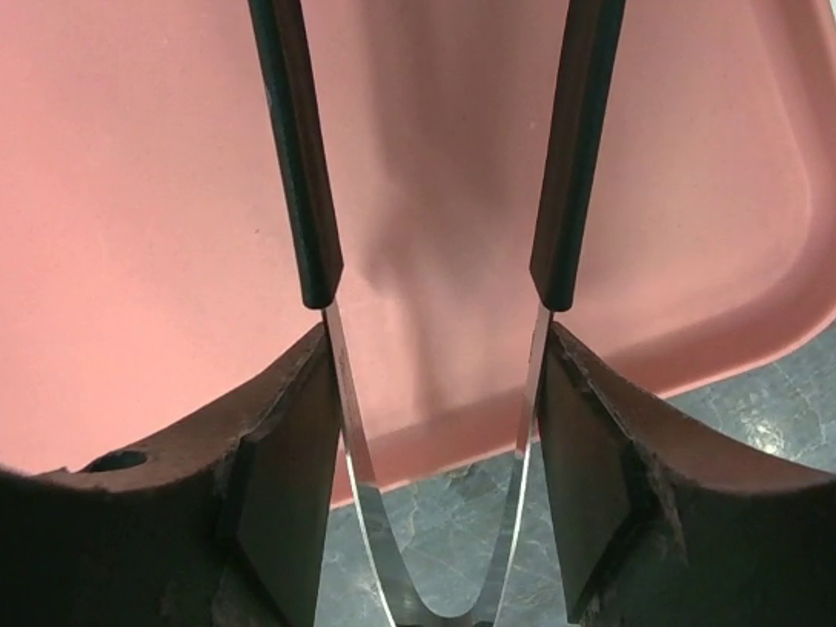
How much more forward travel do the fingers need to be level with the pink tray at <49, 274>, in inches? Something like 1.0 in.
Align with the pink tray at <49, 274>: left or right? For the pink tray at <49, 274>, it's left.
